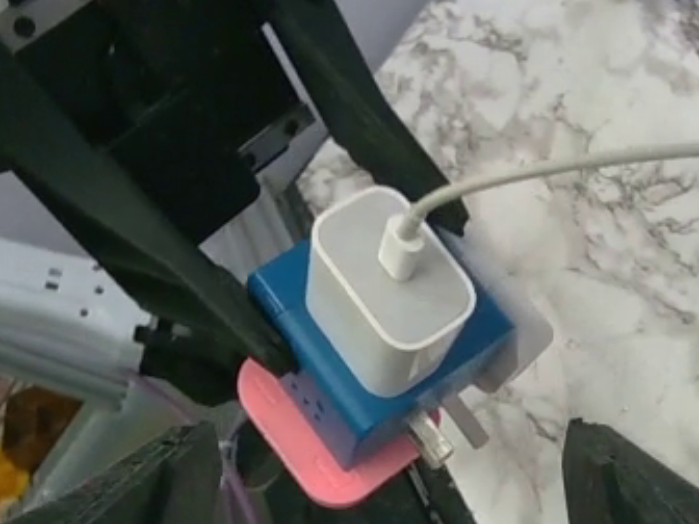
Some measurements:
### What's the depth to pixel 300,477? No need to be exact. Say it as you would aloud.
twenty-eight centimetres

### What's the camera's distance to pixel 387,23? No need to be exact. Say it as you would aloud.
eighty-three centimetres

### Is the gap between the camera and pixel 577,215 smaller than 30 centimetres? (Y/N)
N

